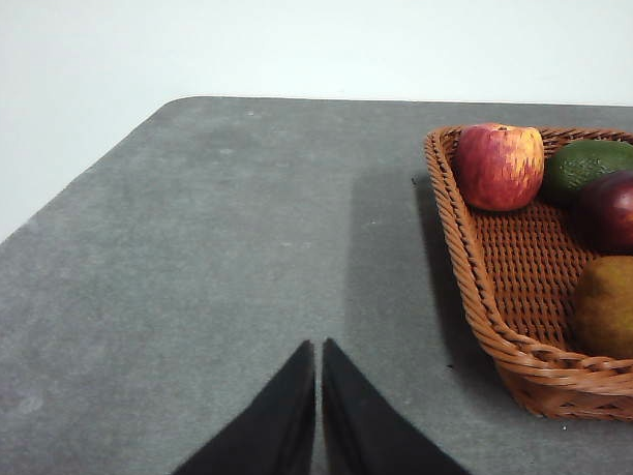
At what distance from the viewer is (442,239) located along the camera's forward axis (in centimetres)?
38.2

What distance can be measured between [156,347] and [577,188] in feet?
1.086

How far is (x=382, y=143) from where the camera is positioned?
22.18 inches

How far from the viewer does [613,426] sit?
0.777 feet

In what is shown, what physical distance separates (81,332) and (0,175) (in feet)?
2.189

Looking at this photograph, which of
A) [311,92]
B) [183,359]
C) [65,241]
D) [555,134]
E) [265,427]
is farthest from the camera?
[311,92]

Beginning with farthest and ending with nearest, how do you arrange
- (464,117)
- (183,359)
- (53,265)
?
(464,117) > (53,265) > (183,359)

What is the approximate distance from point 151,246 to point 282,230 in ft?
0.345

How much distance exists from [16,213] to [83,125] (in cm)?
23.1

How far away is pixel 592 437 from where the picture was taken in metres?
0.232

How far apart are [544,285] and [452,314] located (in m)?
0.067

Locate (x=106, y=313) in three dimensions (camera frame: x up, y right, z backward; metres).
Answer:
(-0.049, -0.137, -0.307)

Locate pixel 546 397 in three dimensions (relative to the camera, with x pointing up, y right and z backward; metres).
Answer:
(-0.075, 0.108, -0.220)

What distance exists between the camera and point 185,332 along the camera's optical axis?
0.292 metres

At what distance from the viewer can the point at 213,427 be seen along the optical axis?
0.236 meters

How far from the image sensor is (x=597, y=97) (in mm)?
689

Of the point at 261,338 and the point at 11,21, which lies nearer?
the point at 261,338

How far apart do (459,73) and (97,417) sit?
63.3 centimetres

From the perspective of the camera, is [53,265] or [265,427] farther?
[53,265]

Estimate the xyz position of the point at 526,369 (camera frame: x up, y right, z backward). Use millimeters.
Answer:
(-55, 88, -196)

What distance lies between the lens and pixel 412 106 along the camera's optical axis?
0.684 m

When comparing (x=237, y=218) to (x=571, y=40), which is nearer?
(x=237, y=218)

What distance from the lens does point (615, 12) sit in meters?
0.626
